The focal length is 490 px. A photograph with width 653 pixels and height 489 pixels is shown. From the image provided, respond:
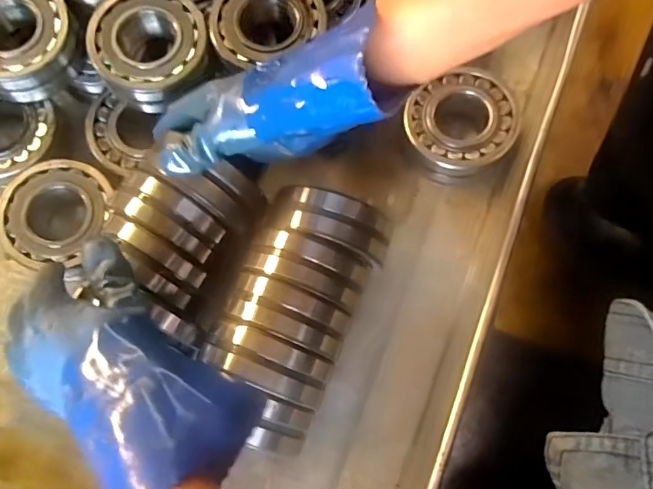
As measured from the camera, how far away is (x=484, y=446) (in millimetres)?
608

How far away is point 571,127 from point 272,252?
0.52m

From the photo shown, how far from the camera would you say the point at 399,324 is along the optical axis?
1.700 feet

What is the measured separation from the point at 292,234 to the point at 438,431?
258 millimetres

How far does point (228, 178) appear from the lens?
41.2cm

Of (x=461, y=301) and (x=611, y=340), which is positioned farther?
(x=461, y=301)

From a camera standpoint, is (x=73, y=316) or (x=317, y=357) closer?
(x=73, y=316)

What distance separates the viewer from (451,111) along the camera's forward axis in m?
0.57

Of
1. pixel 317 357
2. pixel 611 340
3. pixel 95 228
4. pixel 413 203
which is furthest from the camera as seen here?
pixel 413 203

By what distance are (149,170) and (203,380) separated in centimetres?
27.1

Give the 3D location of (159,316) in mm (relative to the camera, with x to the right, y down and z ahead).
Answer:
(-136, 59, 393)

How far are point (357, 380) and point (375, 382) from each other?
0.02 meters

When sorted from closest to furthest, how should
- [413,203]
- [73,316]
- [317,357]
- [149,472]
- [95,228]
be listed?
[149,472] < [73,316] < [317,357] < [95,228] < [413,203]

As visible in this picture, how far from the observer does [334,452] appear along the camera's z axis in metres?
0.47

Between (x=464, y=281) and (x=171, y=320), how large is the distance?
0.31 m

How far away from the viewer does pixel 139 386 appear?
29.3 cm

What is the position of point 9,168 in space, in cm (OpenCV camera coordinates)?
(-32.2, -7.7, 49.5)

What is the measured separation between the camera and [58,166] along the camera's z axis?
495mm

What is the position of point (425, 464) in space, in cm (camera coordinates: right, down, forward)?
(9.8, 21.8, 47.7)

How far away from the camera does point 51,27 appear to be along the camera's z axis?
1.625ft

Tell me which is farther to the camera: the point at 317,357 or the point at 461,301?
the point at 461,301

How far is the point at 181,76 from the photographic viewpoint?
484 mm

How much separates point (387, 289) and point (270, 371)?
18.9 cm
